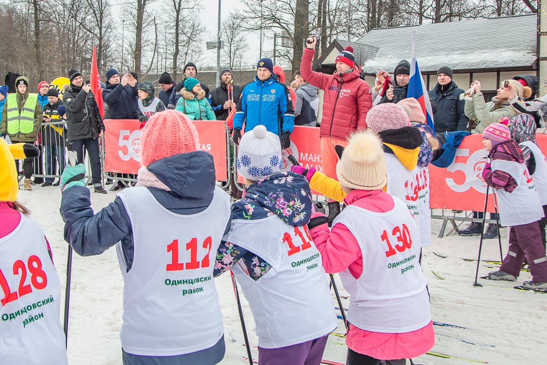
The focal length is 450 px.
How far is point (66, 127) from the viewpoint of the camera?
8.77 meters

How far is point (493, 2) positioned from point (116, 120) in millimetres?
24252

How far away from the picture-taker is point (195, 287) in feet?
7.00

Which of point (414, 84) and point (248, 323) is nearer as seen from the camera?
point (248, 323)

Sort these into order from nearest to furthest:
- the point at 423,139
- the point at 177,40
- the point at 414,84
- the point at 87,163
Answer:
1. the point at 423,139
2. the point at 414,84
3. the point at 87,163
4. the point at 177,40

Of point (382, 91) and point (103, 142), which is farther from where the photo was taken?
point (103, 142)

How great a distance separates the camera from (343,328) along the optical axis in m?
3.87

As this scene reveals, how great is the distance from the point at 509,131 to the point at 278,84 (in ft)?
11.3

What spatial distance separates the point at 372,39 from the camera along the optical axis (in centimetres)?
2052

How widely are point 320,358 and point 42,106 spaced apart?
385 inches

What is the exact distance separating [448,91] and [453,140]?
4.49 feet

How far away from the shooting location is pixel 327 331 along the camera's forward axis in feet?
7.81

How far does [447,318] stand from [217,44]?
73.4ft

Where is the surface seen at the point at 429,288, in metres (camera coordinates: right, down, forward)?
(1.70, 1.16, 4.91)

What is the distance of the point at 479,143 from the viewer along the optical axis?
6.43 meters

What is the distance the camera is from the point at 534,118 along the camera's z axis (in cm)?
558

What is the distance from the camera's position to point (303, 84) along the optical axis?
8.97 meters

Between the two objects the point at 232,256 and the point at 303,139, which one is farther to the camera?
the point at 303,139

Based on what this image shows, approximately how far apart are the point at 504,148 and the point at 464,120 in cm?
279

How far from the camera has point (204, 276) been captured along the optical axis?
2178 mm

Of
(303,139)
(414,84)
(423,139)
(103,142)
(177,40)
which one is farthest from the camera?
(177,40)

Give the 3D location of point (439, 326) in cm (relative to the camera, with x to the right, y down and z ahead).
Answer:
(147, 127, 398)

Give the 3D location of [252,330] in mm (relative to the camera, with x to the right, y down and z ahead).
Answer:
(-180, 1257, 3832)
